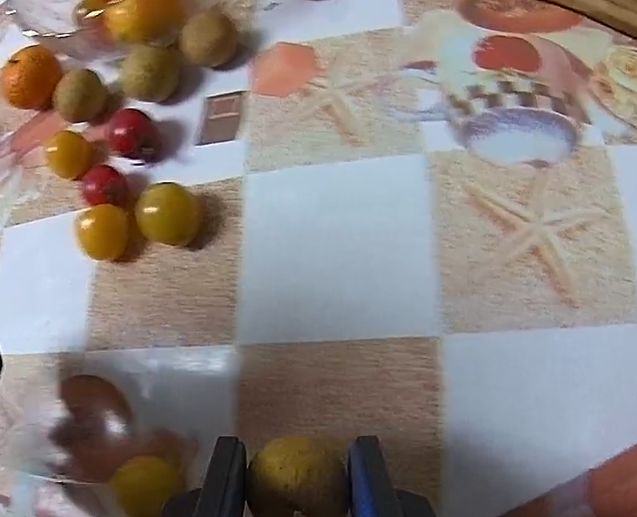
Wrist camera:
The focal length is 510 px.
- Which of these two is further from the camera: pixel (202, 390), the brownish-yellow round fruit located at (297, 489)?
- pixel (202, 390)
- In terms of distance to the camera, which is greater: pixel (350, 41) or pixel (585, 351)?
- pixel (350, 41)
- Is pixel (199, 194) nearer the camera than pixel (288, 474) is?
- no
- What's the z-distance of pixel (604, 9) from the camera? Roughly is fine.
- 165 mm
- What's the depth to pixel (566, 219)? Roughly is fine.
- 153 mm
